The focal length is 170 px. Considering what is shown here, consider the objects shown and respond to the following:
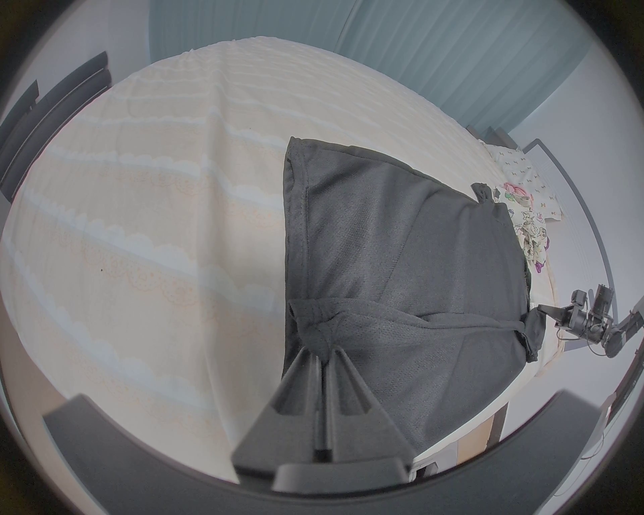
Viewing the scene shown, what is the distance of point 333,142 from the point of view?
18.8 cm

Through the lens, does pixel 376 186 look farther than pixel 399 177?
No

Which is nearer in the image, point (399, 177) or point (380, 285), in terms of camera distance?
point (380, 285)

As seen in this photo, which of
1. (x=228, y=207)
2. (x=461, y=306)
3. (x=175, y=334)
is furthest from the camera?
(x=461, y=306)

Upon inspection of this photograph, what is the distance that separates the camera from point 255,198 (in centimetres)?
12.8

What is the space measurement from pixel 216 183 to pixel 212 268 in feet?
0.233

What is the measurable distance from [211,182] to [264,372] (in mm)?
141

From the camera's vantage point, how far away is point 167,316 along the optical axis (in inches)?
3.15

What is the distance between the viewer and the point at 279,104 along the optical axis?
19.1cm

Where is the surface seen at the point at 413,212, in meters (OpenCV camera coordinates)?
(0.102, -0.050, 0.176)

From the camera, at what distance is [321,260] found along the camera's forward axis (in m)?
0.124

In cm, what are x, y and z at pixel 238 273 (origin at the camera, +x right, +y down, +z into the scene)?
(-5.3, 1.0, 10.6)

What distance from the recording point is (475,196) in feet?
1.003

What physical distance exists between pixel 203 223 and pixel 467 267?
11.12 inches

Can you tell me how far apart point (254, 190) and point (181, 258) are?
7.4 centimetres

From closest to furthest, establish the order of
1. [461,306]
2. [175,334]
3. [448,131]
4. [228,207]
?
[175,334], [228,207], [461,306], [448,131]

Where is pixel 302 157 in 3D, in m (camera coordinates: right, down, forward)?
(-0.018, -0.095, 0.151)

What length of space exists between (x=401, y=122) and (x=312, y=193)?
1.143 feet

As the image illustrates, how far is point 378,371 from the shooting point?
0.110m

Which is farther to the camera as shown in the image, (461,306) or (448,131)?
(448,131)

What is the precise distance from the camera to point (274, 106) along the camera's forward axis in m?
0.185

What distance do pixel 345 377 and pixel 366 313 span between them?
59 mm

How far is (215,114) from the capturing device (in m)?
0.137
